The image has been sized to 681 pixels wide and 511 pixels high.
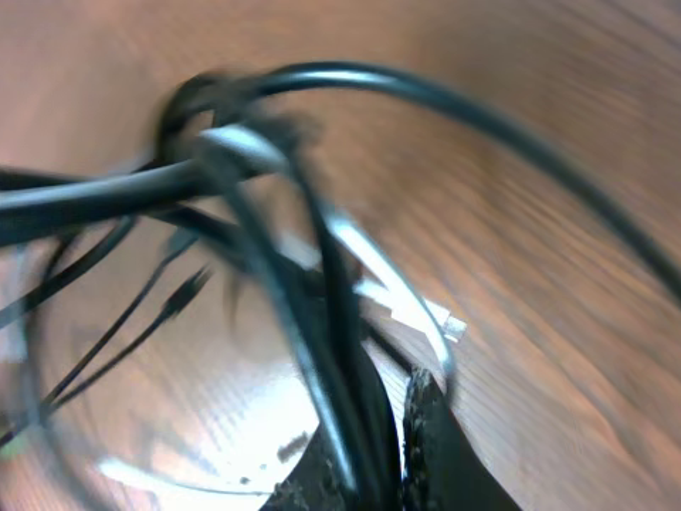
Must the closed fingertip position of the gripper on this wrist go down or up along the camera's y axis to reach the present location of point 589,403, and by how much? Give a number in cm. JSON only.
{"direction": "down", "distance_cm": 4.7}

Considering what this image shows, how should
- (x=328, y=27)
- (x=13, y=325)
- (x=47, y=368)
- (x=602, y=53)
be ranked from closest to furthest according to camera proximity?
(x=602, y=53) → (x=328, y=27) → (x=47, y=368) → (x=13, y=325)

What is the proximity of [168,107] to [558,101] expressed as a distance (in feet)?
1.031

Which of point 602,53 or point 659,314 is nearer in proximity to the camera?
point 659,314

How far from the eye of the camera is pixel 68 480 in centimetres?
38.7

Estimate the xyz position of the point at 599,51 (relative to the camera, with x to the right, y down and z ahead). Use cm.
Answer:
(15.9, -12.5, 26.9)

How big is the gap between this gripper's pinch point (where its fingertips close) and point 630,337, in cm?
20.7

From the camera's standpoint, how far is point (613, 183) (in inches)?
9.97

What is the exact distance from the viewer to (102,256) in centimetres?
41.5

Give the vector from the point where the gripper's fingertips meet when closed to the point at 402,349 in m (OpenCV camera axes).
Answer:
(0.032, 0.025, 0.195)

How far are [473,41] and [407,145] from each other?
0.272 feet

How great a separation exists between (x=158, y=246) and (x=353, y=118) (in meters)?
0.192

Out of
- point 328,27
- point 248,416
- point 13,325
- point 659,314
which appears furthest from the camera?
point 13,325

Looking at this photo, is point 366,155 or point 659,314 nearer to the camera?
point 659,314

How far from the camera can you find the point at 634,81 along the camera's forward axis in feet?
0.845

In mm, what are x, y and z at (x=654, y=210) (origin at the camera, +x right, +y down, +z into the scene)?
(175, -25, 242)

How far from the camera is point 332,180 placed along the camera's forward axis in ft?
1.087

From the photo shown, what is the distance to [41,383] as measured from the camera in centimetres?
41.9

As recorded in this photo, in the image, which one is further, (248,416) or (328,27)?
(328,27)

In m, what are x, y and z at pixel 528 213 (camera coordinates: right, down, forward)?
(0.114, -0.025, 0.271)

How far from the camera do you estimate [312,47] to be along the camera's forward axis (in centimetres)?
35.9

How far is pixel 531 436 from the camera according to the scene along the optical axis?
0.820 feet

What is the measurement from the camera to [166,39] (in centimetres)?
43.0

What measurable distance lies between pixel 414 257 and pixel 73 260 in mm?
317

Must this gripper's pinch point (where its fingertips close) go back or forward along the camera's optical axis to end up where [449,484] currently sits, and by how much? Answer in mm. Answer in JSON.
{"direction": "back", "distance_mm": 39}

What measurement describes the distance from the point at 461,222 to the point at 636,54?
0.143m

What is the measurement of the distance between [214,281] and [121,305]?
96mm
